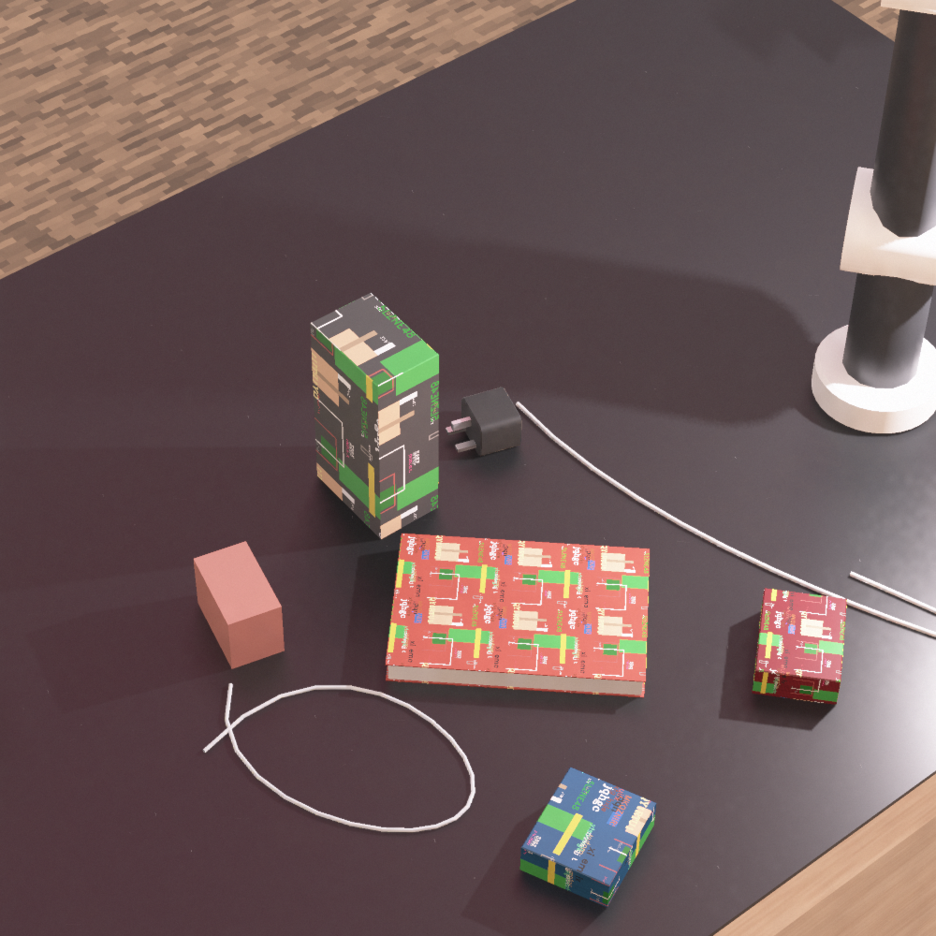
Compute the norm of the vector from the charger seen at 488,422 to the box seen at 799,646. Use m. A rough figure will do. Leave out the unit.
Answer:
0.3
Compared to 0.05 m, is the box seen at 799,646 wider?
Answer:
Yes
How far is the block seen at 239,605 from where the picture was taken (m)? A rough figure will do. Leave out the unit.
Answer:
1.9
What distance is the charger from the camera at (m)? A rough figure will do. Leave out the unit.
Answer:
2.1
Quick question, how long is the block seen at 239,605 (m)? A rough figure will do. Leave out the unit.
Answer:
0.1
